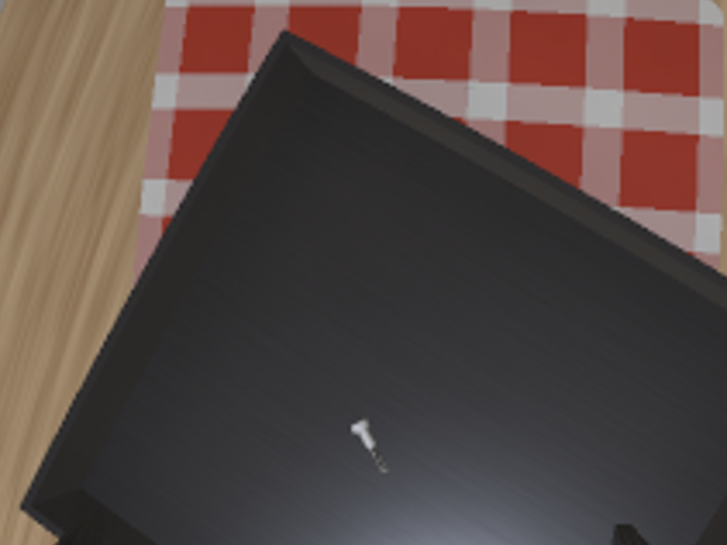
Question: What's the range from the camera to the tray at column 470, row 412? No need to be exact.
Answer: 360 mm

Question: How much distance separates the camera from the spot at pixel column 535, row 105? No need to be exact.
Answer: 365 mm

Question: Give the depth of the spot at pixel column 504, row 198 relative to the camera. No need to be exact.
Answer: 362 mm

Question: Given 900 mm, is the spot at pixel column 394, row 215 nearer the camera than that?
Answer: yep

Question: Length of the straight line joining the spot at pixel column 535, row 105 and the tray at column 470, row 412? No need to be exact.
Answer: 131 mm

